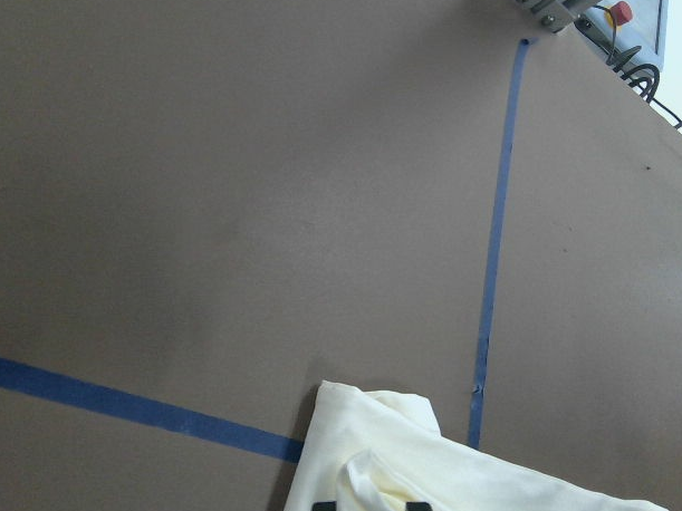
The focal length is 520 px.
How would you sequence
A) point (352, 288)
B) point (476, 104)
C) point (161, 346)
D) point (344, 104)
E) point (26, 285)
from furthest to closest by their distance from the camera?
point (476, 104) > point (344, 104) > point (352, 288) > point (161, 346) > point (26, 285)

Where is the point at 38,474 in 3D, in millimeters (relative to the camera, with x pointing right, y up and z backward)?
(-109, -79, -186)

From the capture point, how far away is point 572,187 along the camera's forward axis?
16.39 inches

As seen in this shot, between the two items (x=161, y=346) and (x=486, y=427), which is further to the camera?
(x=486, y=427)

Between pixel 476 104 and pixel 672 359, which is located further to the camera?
pixel 672 359

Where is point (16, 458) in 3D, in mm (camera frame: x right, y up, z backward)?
(-116, -72, -183)

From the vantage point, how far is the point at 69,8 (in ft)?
0.748

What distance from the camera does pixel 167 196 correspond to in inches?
9.24

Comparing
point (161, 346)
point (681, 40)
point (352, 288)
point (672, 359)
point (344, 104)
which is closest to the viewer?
point (161, 346)

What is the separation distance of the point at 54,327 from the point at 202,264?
6.5 centimetres

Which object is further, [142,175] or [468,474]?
[468,474]

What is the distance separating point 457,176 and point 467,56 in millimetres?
99

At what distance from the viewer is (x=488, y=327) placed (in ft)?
1.083

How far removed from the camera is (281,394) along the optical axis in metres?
0.244

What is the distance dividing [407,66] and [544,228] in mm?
155

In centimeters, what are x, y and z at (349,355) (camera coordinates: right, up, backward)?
(0.5, -5.2, -26.9)

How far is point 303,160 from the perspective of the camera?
0.279m

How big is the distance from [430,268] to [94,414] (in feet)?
0.639

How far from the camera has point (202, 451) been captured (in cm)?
21.9

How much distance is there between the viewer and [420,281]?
0.306 meters

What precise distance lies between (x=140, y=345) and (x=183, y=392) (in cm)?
2.7

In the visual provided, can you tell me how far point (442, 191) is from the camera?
1.095 ft

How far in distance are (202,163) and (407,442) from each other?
0.172m
